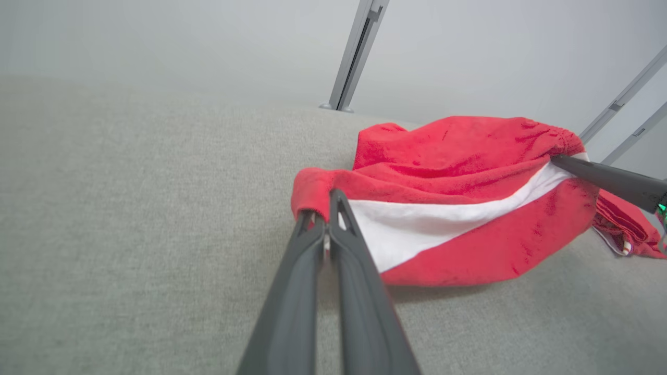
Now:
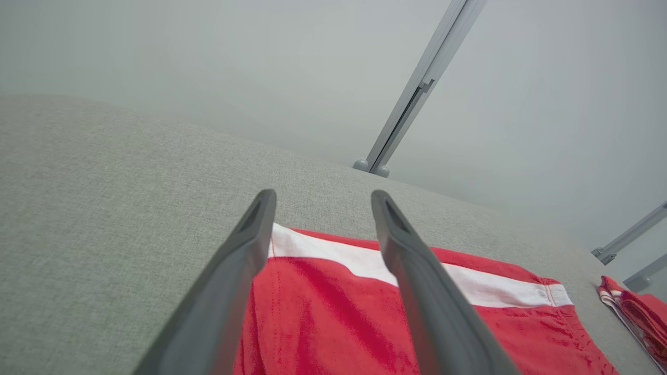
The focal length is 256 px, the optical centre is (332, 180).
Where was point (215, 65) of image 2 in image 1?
[147, 22]
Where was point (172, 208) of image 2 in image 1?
[126, 155]
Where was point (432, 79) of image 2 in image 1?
[381, 6]
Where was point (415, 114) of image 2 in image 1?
[369, 46]
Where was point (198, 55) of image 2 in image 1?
[126, 13]
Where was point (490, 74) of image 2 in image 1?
out of view
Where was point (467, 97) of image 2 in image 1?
[419, 19]
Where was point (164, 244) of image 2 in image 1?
[125, 186]
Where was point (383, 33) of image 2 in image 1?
out of view
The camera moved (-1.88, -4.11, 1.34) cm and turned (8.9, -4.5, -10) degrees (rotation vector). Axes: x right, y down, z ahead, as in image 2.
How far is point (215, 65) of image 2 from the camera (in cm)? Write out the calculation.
Same point in image 1: (147, 22)
Lens distortion: too large to triangulate
Estimated depth: about 56.7 cm
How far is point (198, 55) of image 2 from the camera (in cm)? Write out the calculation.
Same point in image 1: (126, 13)
Lens distortion: too large to triangulate
Estimated depth: about 55.3 cm
